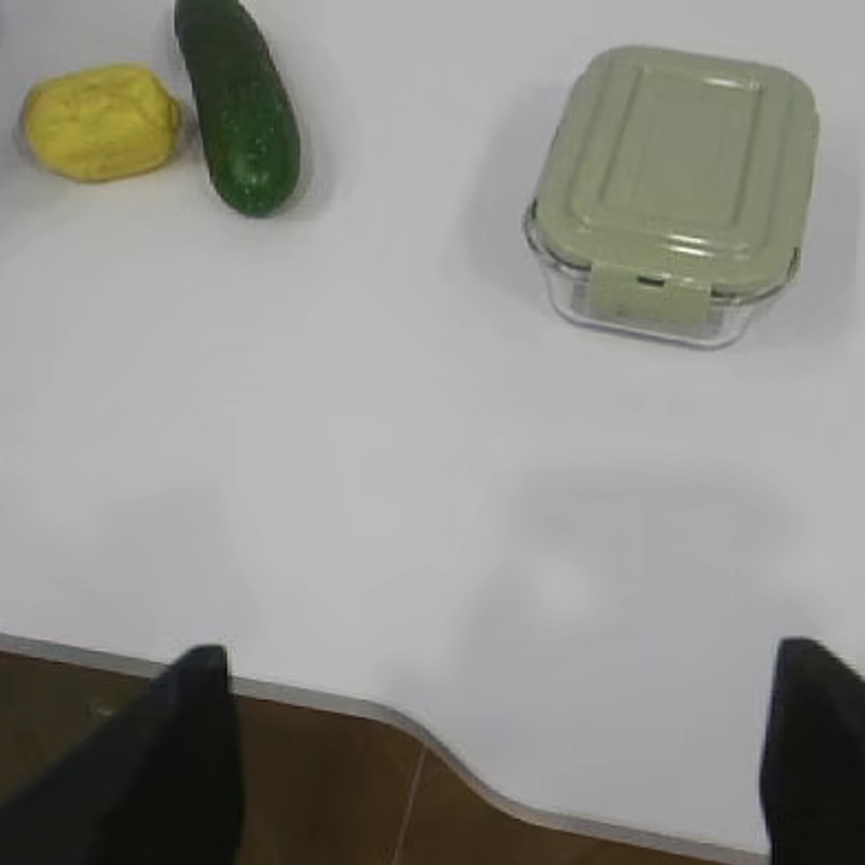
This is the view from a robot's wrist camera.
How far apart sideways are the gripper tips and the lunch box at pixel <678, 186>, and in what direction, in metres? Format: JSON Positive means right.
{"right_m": 0.077}
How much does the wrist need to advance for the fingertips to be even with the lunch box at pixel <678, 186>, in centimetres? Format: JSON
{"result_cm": 33.1}
